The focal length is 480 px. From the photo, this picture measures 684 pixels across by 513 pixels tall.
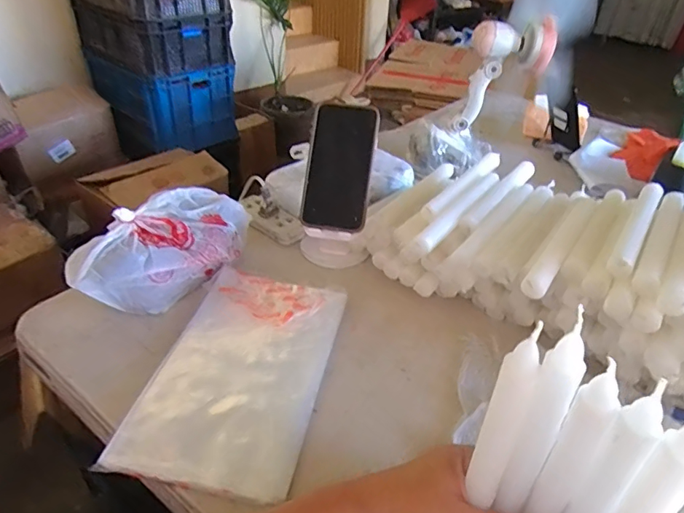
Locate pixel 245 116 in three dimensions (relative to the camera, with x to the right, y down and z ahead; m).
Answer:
(-0.419, -0.617, 2.163)

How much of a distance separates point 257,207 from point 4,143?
0.99 meters

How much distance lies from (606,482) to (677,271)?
0.763 feet

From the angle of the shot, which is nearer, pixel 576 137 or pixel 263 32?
pixel 576 137

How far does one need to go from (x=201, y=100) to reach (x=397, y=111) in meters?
0.78

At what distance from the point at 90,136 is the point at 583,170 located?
1657 millimetres

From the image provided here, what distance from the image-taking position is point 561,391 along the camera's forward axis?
0.860 ft

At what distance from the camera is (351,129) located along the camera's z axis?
60.0 cm

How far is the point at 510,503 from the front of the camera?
0.31m

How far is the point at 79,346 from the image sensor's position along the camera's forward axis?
54.8 centimetres

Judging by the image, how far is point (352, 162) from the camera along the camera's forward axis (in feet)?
1.97

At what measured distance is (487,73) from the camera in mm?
784

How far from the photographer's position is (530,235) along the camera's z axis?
524 mm

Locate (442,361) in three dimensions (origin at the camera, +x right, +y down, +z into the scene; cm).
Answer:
(11.0, 11.5, 52.0)

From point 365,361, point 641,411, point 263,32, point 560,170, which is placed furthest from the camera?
point 263,32

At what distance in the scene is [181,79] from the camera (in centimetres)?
173.7

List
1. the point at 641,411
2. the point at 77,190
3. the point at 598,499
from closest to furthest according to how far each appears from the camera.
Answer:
the point at 641,411
the point at 598,499
the point at 77,190

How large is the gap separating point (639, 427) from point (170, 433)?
0.37 meters

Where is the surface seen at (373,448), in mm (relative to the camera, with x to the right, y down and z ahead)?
(28, 170, 428)

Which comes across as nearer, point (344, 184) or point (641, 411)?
point (641, 411)

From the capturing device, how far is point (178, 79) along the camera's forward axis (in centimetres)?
173.1

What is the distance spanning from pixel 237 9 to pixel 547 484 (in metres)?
2.51

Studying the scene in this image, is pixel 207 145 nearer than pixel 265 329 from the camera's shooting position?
No
